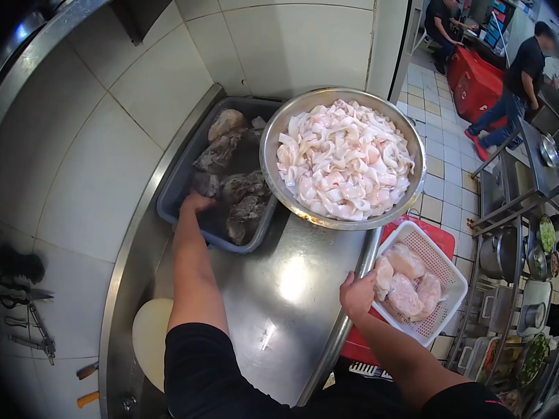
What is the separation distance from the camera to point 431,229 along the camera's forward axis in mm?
796

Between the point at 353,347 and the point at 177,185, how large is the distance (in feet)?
2.817

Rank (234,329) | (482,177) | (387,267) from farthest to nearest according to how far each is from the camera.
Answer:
(482,177) > (387,267) > (234,329)

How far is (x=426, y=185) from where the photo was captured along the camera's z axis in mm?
1410

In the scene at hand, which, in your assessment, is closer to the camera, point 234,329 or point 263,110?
point 234,329

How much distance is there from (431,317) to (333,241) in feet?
1.916

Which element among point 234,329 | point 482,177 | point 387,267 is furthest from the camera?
point 482,177

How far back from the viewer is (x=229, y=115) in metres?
0.687

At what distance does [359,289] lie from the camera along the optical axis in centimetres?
50.3

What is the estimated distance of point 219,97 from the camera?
2.402ft

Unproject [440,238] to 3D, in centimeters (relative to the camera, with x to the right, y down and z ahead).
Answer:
(71.6, 12.8, 75.3)

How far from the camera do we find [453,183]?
1.345 m

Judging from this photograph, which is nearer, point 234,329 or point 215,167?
point 234,329

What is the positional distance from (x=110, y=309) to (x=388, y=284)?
0.977m

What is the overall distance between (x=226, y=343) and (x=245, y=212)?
0.376m

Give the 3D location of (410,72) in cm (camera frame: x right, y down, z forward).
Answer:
(152.7, -165.4, 181.1)

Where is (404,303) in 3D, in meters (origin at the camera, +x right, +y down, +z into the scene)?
(0.468, 0.356, 0.656)

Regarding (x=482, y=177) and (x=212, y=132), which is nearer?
(x=212, y=132)

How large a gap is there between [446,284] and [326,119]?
32.67 inches

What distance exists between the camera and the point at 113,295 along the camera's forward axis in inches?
19.09

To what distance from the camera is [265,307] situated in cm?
58.7

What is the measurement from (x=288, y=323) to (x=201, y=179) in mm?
529

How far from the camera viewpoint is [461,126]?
59.18 inches
